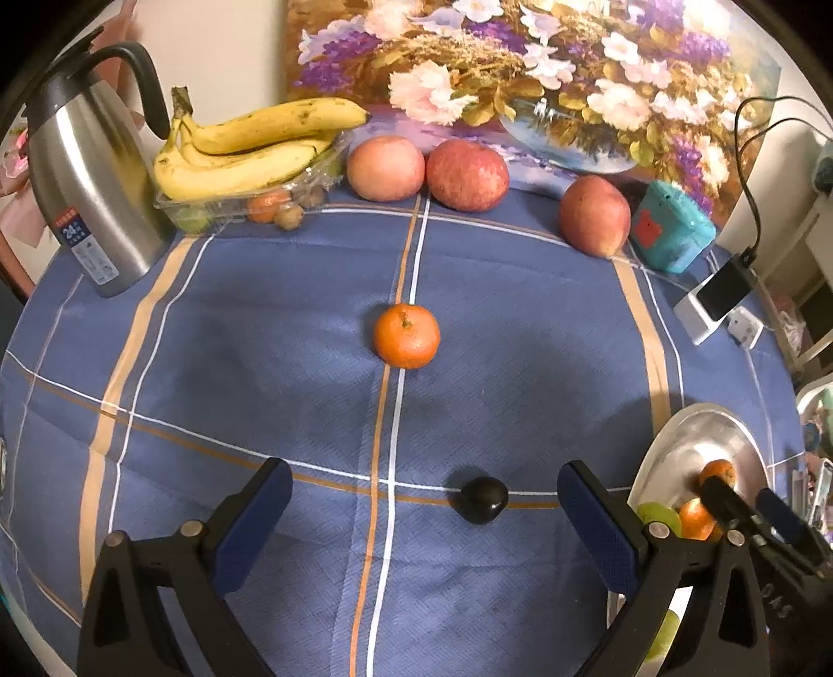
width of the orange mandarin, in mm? 39 millimeters
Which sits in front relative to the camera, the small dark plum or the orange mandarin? the small dark plum
